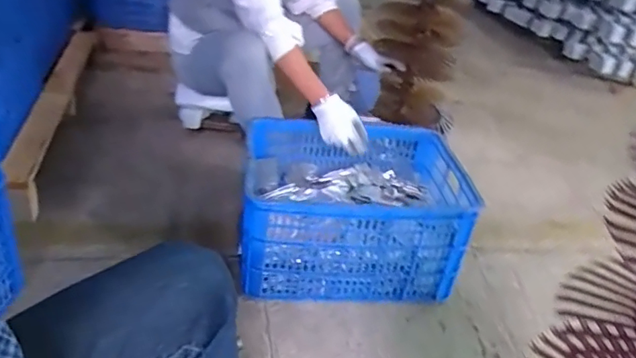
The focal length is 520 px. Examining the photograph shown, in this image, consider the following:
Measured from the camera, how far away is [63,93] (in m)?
1.356

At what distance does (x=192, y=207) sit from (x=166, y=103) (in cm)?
47.6

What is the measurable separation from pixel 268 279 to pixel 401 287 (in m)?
0.283

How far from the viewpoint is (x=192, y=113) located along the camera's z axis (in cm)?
152.3

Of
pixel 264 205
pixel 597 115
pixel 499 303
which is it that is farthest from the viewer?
pixel 597 115

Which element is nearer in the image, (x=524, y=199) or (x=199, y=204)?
(x=199, y=204)

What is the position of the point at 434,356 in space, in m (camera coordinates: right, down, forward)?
(0.230, 0.352, 1.043)

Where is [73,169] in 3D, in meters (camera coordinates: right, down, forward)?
(-0.608, -0.024, 1.307)

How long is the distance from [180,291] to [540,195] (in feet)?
5.475

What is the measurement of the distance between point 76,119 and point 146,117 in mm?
222

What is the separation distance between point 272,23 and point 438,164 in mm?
523

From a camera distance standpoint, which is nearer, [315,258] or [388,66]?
[315,258]

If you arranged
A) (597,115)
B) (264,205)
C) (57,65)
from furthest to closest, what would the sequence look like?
(597,115) > (57,65) > (264,205)

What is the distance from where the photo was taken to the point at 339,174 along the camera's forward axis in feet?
4.285

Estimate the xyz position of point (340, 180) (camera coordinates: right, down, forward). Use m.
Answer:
(0.057, 0.003, 1.310)

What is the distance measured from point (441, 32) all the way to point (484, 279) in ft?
2.191

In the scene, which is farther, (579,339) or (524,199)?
(524,199)

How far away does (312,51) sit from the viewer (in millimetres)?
1646

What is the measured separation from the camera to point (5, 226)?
3.003 ft

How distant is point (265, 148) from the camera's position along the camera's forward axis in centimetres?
127.2

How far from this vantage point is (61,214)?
1.291m

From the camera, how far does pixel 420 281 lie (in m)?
1.110

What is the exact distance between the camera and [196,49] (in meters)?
1.353
